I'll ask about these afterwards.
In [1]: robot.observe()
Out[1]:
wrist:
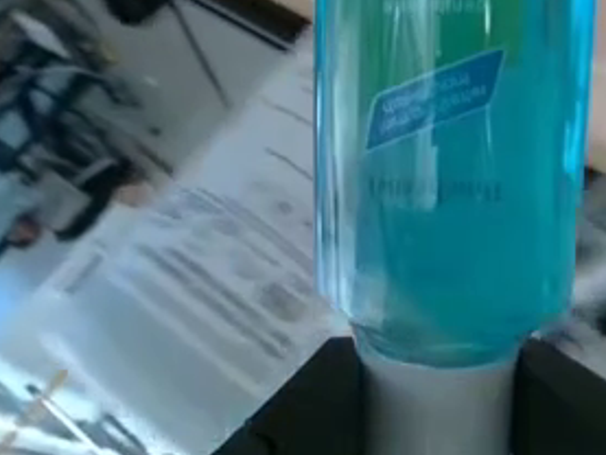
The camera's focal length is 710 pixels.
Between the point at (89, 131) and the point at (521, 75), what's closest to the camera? the point at (521, 75)
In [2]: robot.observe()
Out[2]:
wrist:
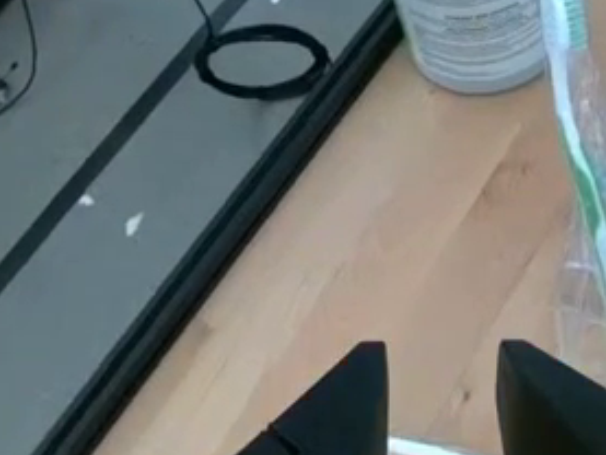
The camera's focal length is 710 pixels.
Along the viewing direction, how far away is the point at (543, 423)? approx. 81 millimeters
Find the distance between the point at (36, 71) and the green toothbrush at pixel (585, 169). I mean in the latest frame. approx. 2066 millimeters
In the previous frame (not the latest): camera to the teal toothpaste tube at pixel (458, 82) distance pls approx. 84 millimeters
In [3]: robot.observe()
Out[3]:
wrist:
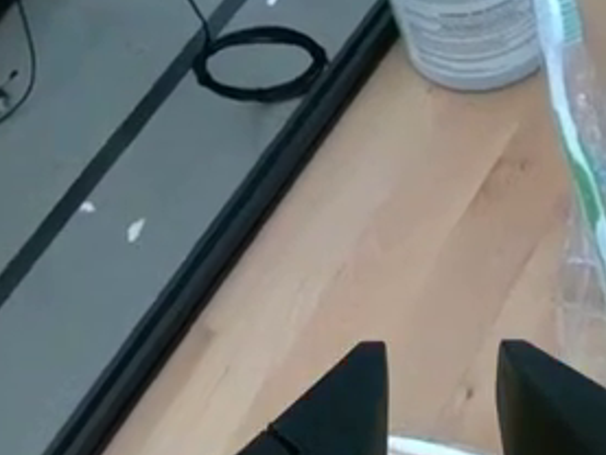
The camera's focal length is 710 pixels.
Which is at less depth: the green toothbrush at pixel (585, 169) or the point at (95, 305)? the green toothbrush at pixel (585, 169)
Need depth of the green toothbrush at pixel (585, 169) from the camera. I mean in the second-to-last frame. approx. 280 millimeters
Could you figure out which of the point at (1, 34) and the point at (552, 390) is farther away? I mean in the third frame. the point at (1, 34)
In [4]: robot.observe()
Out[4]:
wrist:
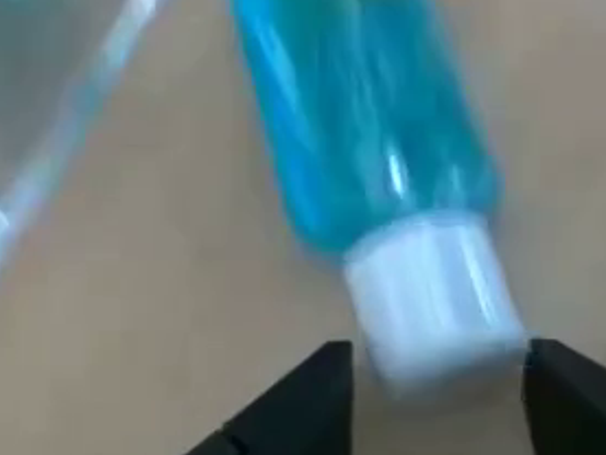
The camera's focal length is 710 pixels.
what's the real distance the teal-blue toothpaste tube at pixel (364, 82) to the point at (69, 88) approx. 62 millimeters
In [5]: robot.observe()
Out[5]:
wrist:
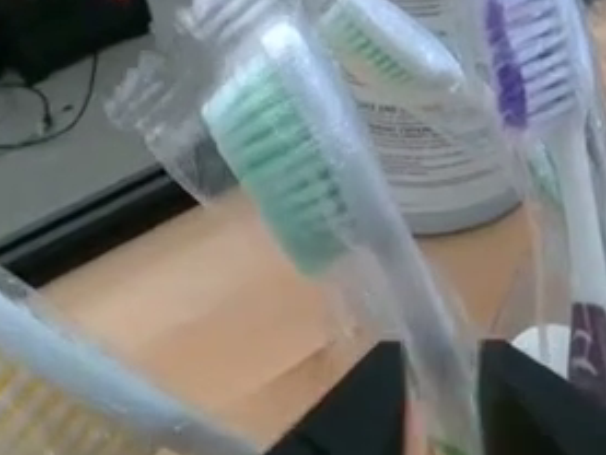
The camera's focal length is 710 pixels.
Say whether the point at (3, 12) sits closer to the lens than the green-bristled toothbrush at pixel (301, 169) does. nope
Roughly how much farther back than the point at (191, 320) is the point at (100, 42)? approx. 2057 millimeters
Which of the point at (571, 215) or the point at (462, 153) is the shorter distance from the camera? the point at (571, 215)
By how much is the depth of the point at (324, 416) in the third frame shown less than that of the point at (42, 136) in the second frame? 1865 millimeters
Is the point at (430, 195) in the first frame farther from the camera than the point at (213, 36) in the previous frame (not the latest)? nope
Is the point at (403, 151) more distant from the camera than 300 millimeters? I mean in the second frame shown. yep
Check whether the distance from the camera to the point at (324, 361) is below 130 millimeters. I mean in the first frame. yep
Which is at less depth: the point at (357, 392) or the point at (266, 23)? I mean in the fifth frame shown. the point at (357, 392)
